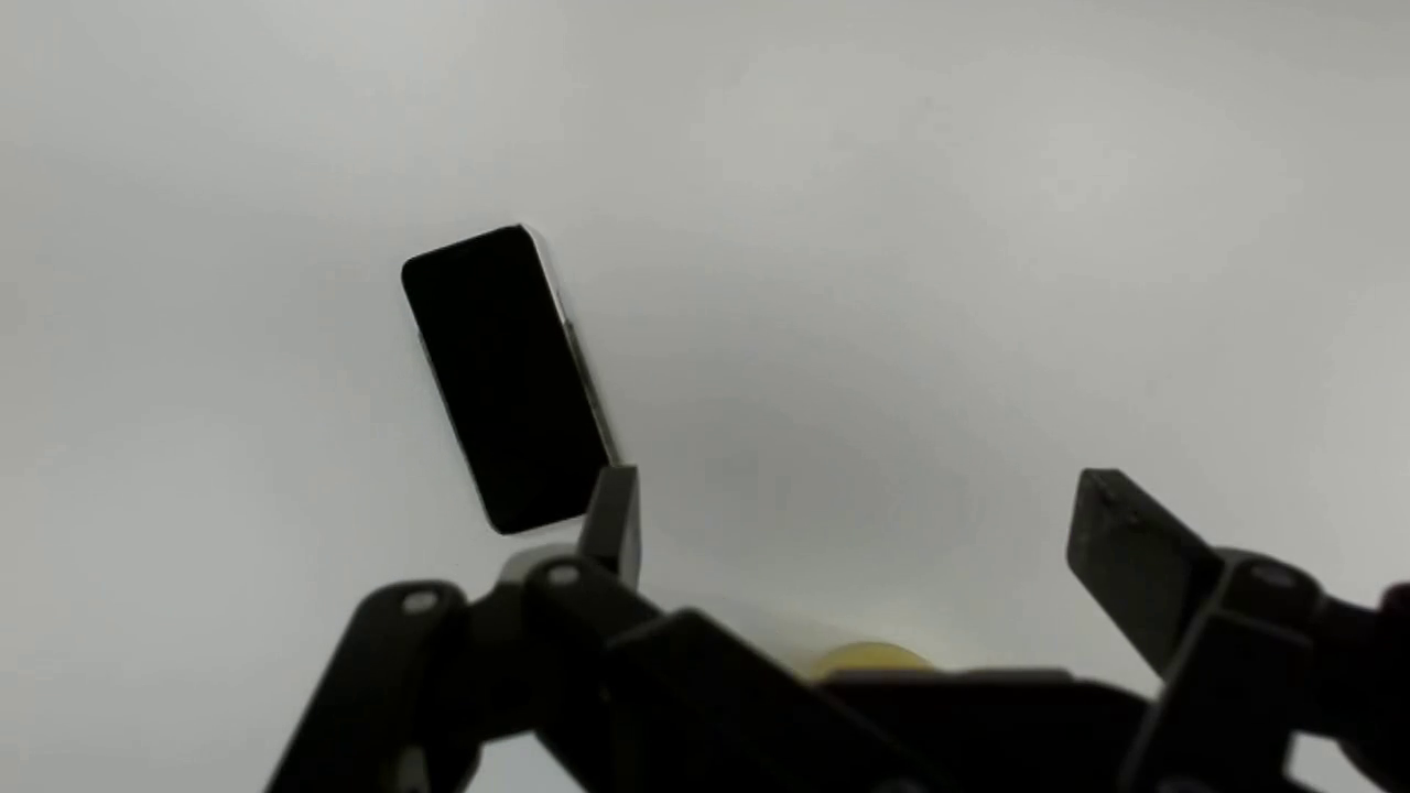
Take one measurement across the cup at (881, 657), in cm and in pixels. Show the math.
Actual size ≈ 5.3 cm
Opposite edges: (813, 663), (919, 655)
Size in pixels = √((919 − 813)² + (663 − 655)²) = 106 px
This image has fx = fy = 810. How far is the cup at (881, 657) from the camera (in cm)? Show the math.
Depth = focal length × actual size / size in pixels = 810 × 5.3 / 106 = 40.5 cm
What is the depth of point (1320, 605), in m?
0.11
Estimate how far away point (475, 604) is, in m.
0.12
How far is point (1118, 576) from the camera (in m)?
0.14
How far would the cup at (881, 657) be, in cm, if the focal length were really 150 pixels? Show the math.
Depth = focal length × actual size / size in pixels = 150 × 5.3 / 106 = 7.5 cm
